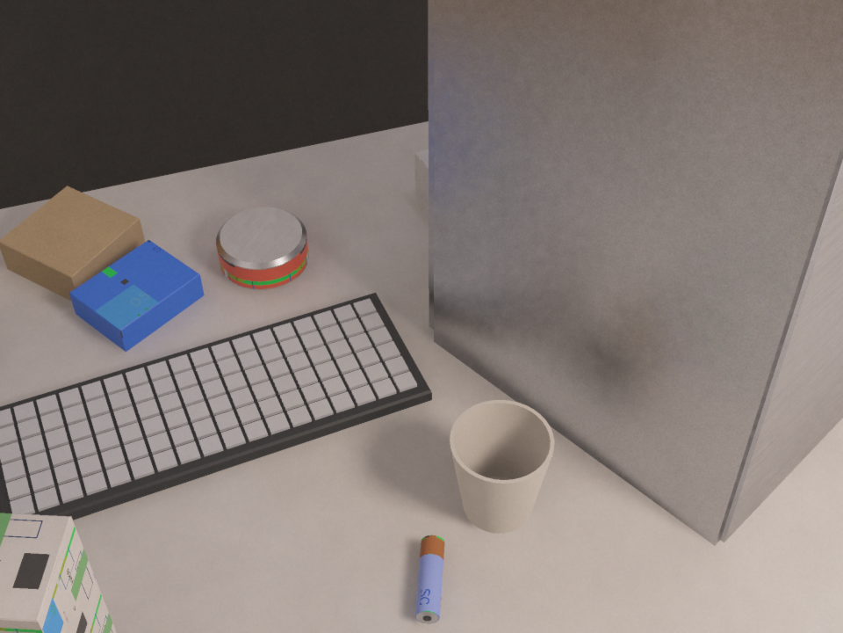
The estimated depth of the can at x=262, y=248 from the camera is 110 cm.
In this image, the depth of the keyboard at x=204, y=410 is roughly 99 cm.
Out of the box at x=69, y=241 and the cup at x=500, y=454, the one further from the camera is the box.
